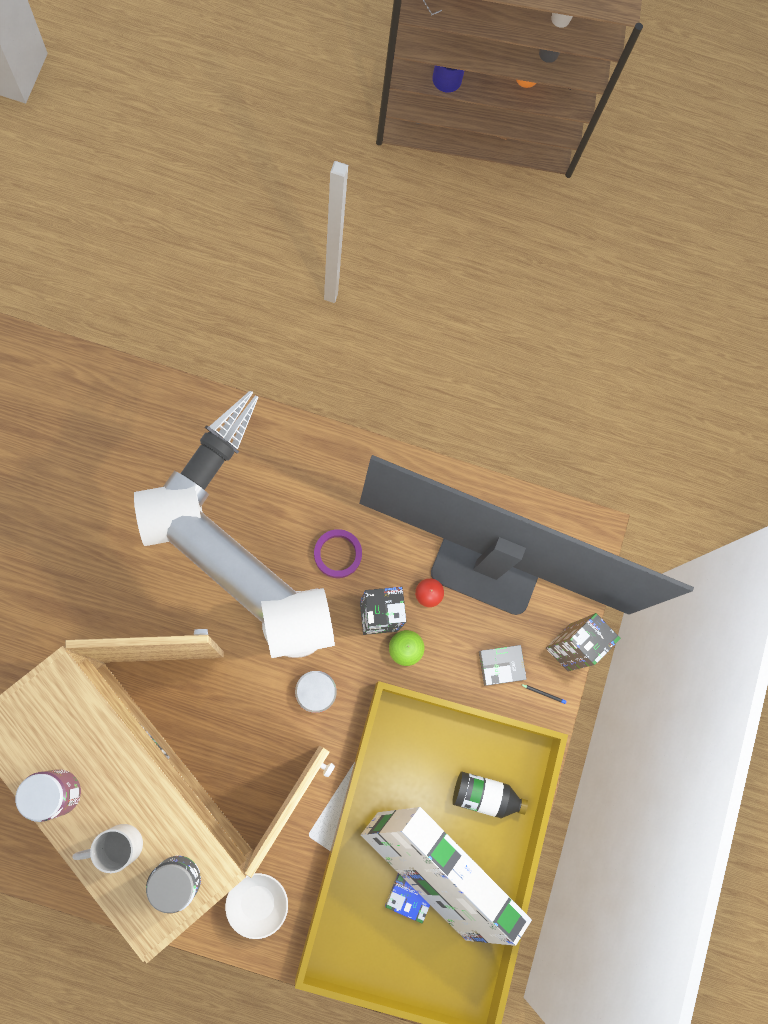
1. how far apart the monitor at (506, 546) and the box at (583, 643)
0.25 metres.
2. In this picture, how far from the camera is the bottle at (487, 796)?
2.14 metres.
3. Please report the distance between the lens and the spot at pixel (413, 101).
3.19 metres.
4. I want to know how far the box at (583, 643) is from the camera.
2.07 metres.
5. Any idea how far the spot at pixel (413, 101) is from the bottle at (487, 796)?
2.08 metres.
6. What's the z-distance of the monitor at (506, 546) from the camera?
2.04 metres.
